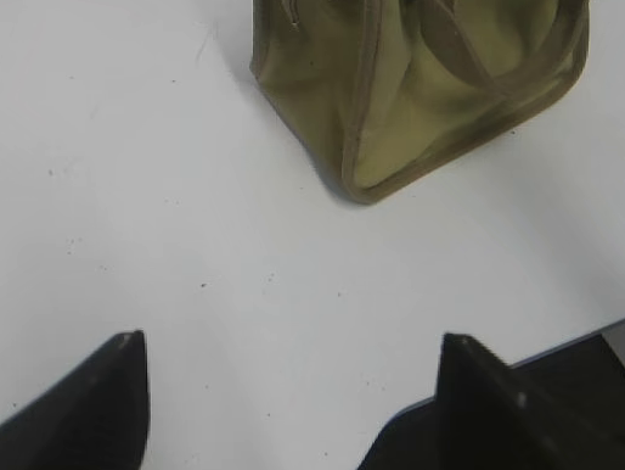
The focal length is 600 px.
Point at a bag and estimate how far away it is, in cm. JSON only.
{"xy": [451, 77], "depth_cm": 37.7}
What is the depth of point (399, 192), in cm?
41.8
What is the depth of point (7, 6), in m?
0.521
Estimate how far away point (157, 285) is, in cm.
37.6
